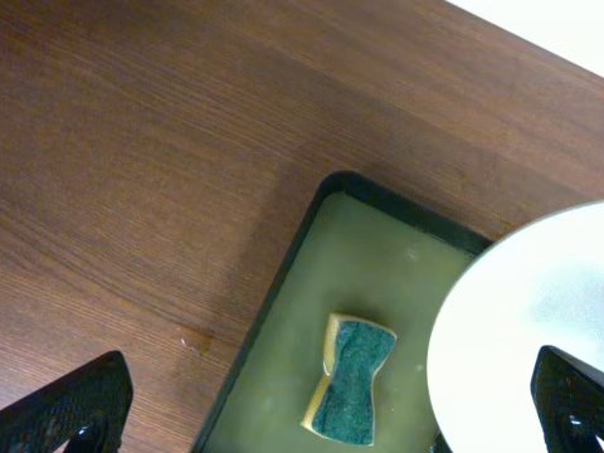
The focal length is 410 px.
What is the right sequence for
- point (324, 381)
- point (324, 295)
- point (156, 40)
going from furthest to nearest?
point (156, 40)
point (324, 295)
point (324, 381)

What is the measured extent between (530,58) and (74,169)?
0.470m

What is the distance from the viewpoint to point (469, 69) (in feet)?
1.378

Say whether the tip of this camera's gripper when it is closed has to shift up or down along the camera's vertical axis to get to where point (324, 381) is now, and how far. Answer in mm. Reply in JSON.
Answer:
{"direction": "down", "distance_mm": 91}

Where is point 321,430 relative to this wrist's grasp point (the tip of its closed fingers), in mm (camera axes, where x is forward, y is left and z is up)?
(213, -9, -121)

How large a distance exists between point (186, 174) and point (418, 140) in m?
0.222

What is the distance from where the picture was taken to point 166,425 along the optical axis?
0.325m

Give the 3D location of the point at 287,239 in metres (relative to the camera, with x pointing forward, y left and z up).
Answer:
(0.365, 0.012, -0.012)

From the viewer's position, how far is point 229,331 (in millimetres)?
344

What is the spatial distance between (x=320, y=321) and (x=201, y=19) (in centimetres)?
31.0

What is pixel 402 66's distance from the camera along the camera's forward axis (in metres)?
0.413

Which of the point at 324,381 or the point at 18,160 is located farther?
the point at 18,160

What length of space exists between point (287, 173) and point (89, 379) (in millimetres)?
307

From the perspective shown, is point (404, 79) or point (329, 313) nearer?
point (329, 313)

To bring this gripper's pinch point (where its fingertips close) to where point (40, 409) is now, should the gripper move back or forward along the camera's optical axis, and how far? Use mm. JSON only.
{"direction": "back", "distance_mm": 24}

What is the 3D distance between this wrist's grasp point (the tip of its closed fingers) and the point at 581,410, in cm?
5.2

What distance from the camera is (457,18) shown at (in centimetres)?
43.3

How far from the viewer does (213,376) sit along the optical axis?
0.335m

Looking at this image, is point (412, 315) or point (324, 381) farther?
point (412, 315)

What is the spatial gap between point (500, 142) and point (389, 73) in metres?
0.134

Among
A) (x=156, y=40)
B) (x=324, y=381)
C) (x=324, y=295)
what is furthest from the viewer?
(x=156, y=40)

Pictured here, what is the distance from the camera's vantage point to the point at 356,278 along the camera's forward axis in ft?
1.175

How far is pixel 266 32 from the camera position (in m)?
0.409

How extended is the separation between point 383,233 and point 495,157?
0.147 m

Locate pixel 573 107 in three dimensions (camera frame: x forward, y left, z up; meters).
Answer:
(0.421, -0.296, 0.130)

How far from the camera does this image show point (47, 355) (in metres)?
0.330

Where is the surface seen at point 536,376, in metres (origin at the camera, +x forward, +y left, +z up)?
(0.090, -0.055, -0.035)
